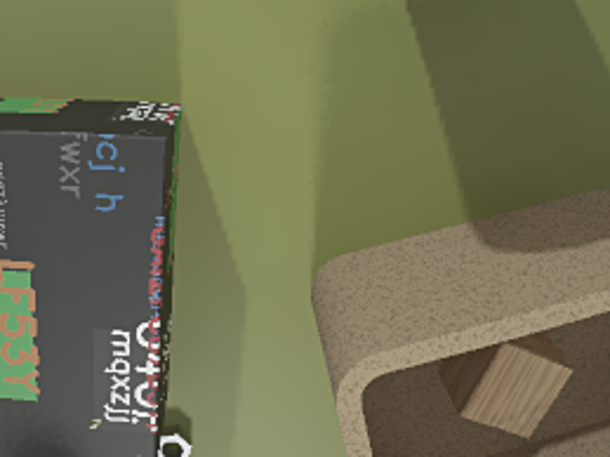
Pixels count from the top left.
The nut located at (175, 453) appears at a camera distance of 12 inches.
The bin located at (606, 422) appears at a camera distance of 13 inches.
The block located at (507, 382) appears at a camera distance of 11 inches.
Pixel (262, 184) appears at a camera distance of 11 inches.
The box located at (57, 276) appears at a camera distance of 9 inches.
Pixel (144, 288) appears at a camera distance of 9 inches.
